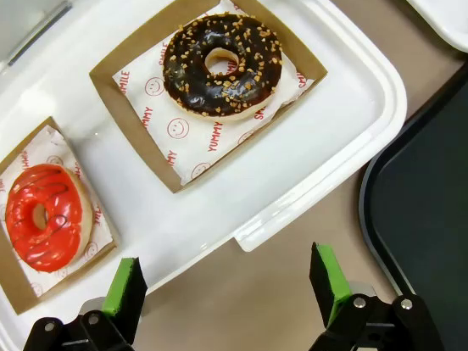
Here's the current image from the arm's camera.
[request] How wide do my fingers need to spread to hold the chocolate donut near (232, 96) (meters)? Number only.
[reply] 0.09
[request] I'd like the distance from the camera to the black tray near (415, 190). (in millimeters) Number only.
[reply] 208
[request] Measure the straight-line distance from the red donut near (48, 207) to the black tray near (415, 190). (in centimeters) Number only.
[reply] 30
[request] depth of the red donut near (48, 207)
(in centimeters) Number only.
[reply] 22
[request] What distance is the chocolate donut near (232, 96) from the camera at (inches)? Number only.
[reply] 8
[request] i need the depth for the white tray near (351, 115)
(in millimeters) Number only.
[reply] 219
